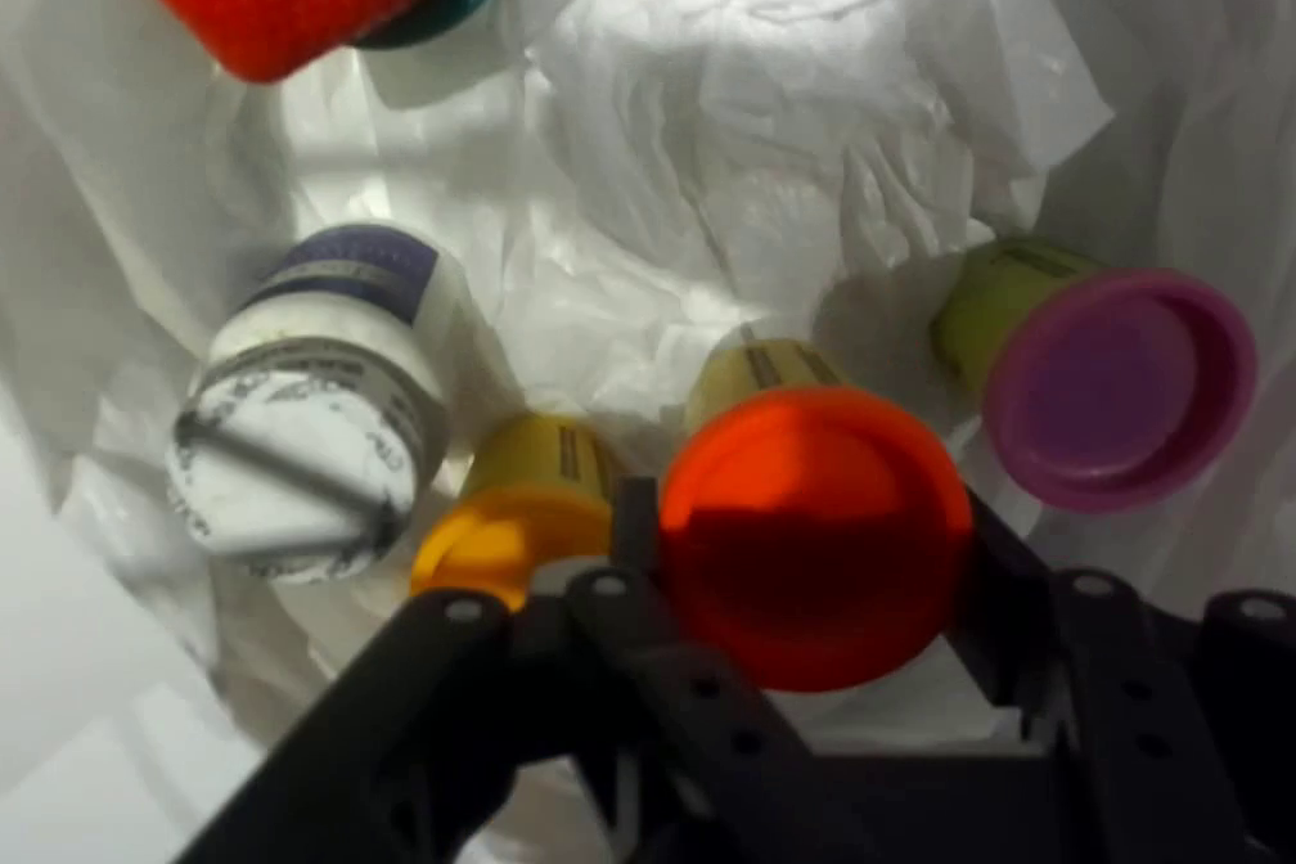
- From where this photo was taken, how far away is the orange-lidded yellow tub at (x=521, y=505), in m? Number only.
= 0.191
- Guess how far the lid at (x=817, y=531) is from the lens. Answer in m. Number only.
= 0.146
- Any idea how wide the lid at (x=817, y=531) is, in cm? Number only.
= 4.8
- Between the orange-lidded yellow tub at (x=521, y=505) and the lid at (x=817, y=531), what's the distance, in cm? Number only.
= 6.8
